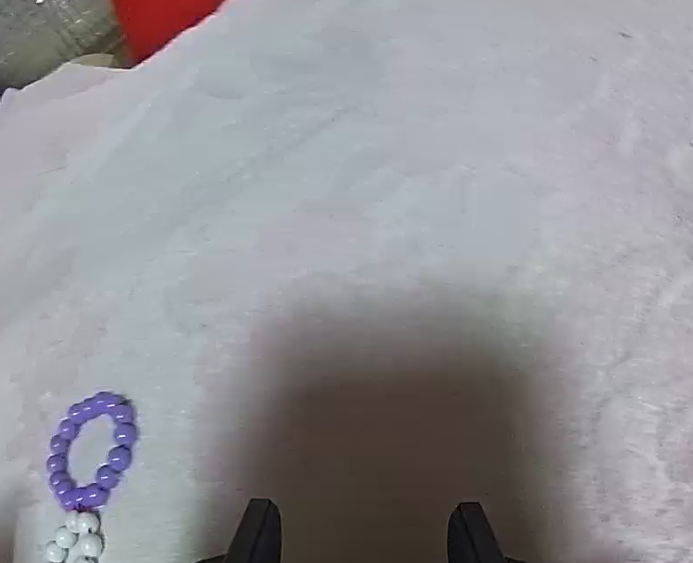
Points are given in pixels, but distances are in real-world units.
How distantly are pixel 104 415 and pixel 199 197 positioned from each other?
122 millimetres

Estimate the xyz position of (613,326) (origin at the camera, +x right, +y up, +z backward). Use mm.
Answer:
(76, -11, -141)

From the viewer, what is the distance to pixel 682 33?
0.197 meters

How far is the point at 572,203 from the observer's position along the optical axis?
172mm

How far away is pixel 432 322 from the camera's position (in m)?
0.168

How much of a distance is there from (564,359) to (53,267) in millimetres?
328

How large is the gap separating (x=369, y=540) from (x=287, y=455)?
1.60 inches

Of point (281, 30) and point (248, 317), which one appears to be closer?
point (248, 317)

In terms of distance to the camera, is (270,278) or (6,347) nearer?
(270,278)

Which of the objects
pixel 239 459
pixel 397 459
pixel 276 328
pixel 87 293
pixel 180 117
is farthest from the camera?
pixel 180 117

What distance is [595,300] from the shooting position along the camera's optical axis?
5.86 inches

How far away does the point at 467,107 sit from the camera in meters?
0.223

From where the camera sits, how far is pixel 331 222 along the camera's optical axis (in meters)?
0.215

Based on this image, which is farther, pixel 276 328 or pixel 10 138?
pixel 10 138

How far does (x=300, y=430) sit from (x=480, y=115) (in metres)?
0.144

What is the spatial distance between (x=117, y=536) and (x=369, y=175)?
0.571 feet

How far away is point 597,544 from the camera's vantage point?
0.109 metres

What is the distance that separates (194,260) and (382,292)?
0.104 metres

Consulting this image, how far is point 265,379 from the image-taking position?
185 mm

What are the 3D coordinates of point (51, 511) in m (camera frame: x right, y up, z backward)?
(-0.134, -0.098, -0.203)

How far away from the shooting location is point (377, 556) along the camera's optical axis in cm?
13.2

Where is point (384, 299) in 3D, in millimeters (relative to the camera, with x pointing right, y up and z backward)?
(13, -6, -182)

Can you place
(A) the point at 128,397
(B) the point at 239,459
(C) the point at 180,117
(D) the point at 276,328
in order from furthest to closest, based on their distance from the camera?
1. (C) the point at 180,117
2. (A) the point at 128,397
3. (D) the point at 276,328
4. (B) the point at 239,459
